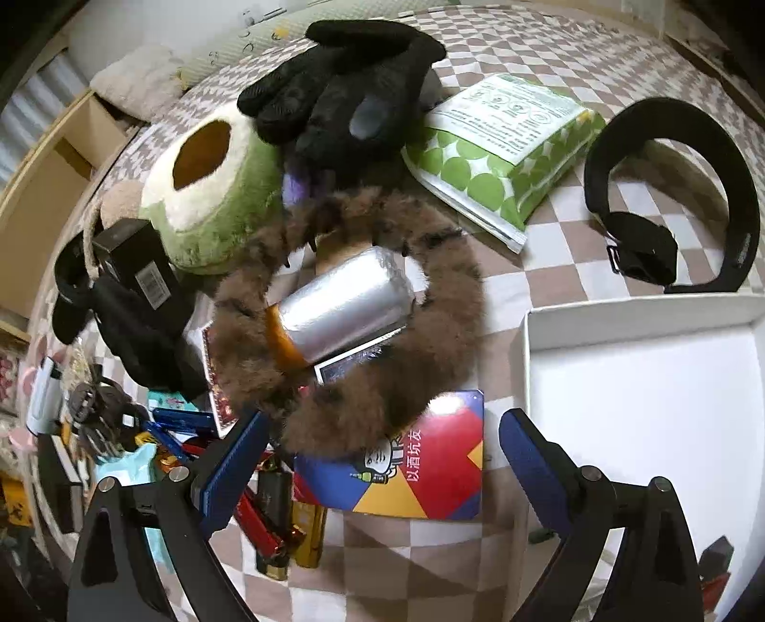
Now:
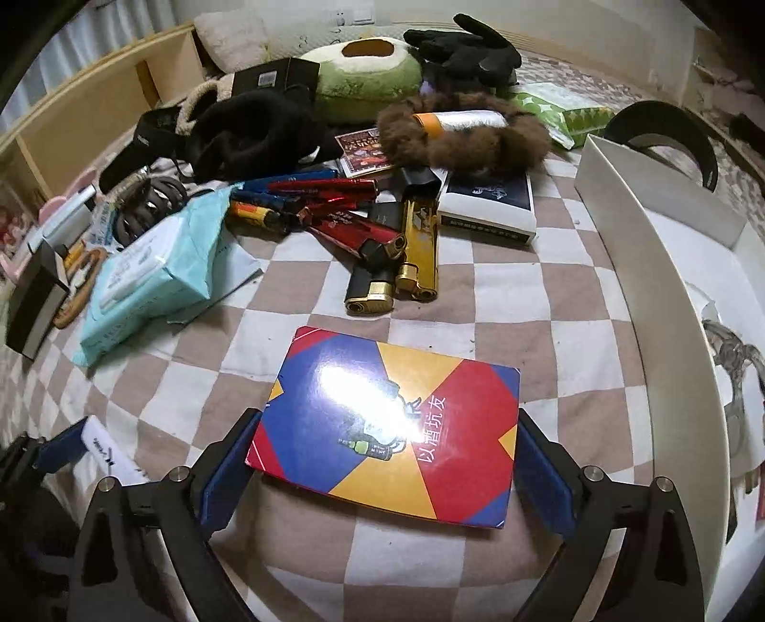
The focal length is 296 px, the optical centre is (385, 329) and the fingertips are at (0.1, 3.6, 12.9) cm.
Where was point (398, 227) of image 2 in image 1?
[281, 515]
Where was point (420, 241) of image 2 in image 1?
[301, 522]
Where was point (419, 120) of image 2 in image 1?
[264, 338]
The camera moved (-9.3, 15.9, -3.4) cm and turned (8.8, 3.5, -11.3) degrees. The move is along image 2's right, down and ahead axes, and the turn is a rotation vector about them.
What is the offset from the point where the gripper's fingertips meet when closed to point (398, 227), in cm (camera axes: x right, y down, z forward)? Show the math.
Same point in image 1: (281, 515)
Lens distortion: too large to triangulate
Depth by eye: about 16.0 cm
Right of the camera: about 0.8 cm
Down from the camera: about -5.8 cm
From the fingertips = (right, down, depth) - fingertips = (0.8, -5.8, 16.0) - (0.1, 3.6, 12.9) = (0.7, -9.4, 3.1) cm
Between the fingers? no
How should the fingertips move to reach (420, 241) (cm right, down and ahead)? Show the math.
Same point in image 1: (301, 522)
Lens distortion: too large to triangulate
Depth by eye: about 15.1 cm
Right of the camera: about 1.9 cm
Down from the camera: about -4.7 cm
From the fingertips = (right, down, depth) - fingertips = (1.9, -4.7, 15.1) - (0.1, 3.6, 12.9) = (1.8, -8.3, 2.2) cm
Between the fingers? no
